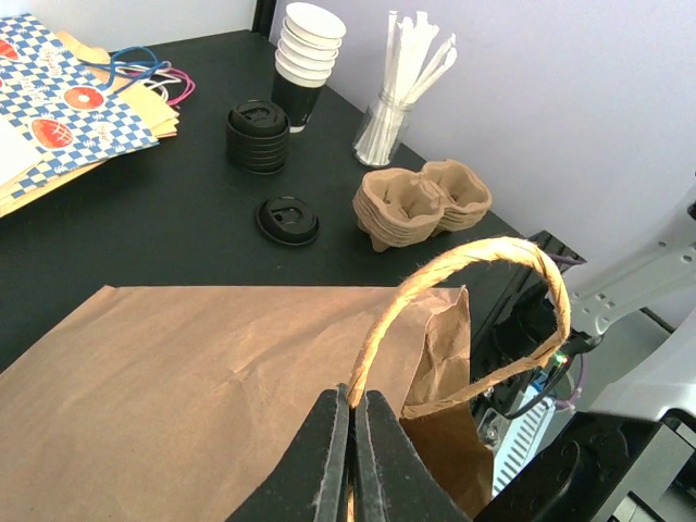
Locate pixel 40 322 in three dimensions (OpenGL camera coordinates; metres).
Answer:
(-0.294, -0.055, -0.401)

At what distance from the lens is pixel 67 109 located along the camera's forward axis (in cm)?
51.6

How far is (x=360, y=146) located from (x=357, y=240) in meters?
0.20

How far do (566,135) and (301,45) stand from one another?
0.44 metres

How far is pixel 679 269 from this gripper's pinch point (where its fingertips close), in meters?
0.33

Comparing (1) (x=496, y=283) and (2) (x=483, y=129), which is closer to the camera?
(1) (x=496, y=283)

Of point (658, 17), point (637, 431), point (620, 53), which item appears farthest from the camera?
point (620, 53)

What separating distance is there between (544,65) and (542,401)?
508 millimetres

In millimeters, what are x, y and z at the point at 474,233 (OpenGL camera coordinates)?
(211, 53, -717)

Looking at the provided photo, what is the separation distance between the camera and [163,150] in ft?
1.94

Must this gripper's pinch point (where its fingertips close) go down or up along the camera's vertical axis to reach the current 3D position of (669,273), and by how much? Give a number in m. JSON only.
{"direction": "up", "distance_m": 0.026}

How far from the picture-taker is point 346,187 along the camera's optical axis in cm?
67.7

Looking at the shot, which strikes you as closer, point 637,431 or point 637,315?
point 637,431

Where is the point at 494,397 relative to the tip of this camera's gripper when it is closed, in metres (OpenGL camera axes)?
(0.176, -0.129, -0.421)

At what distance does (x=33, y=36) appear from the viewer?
55.7 centimetres

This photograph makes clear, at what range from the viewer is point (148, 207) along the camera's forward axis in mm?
523

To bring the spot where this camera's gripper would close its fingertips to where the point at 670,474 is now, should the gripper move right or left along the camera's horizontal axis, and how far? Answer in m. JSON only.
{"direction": "right", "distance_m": 0.104}

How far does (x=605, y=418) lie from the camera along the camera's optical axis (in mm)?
170

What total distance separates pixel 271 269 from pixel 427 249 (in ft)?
0.82

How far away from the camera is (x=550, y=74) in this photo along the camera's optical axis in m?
0.66

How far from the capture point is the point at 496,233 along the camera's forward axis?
0.74 metres

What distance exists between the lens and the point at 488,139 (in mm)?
772

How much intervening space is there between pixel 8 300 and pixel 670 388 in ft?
1.67

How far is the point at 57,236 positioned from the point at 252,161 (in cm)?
25.9

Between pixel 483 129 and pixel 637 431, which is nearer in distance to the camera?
pixel 637 431

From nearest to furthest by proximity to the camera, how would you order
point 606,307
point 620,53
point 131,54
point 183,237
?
point 606,307
point 183,237
point 620,53
point 131,54

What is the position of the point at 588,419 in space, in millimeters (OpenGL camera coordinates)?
(102, -66, -179)
